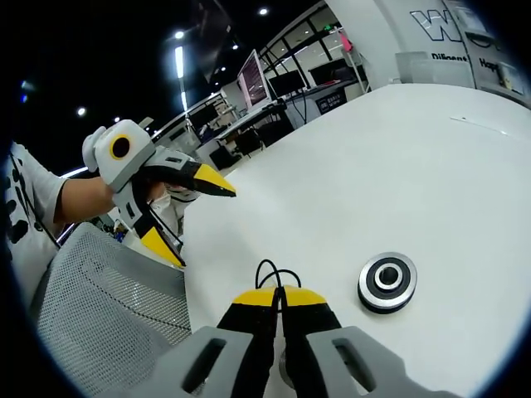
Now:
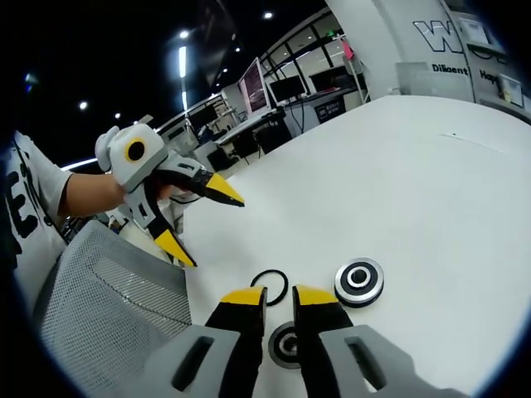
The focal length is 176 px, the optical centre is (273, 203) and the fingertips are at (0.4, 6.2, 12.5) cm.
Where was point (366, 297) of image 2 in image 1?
[397, 301]
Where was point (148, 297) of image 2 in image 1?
[146, 303]
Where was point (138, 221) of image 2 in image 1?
[125, 221]
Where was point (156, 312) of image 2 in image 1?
[154, 318]
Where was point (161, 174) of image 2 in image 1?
[150, 171]
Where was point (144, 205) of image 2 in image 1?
[132, 204]
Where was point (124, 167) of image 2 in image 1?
[109, 166]
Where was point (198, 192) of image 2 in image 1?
[189, 186]
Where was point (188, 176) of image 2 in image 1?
[176, 169]
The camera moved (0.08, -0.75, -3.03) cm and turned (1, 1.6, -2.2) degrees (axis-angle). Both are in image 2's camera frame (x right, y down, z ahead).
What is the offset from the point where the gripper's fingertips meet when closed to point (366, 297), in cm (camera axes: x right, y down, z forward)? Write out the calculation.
Match in image 1: (397, 301)
Lens distortion: too large to triangulate
Depth ~ 10.5 cm
Right of the camera ~ 7.0 cm
Down from the camera ~ 7.1 cm
Offset = (right, down, depth) - fingertips = (7.0, 7.1, 10.5) - (0.4, 6.2, 12.5) = (6.6, 0.9, -2.0) cm
Between the fingers? no
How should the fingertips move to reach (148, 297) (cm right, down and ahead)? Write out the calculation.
Match in image 1: (146, 303)
Lens distortion: too large to triangulate
Depth ~ 17.6 cm
Right of the camera ~ -17.8 cm
Down from the camera ~ 13.4 cm
Offset = (right, down, depth) - fingertips = (-17.8, 13.4, 17.6) - (0.4, 6.2, 12.5) = (-18.2, 7.2, 5.1) cm
Between the fingers? no
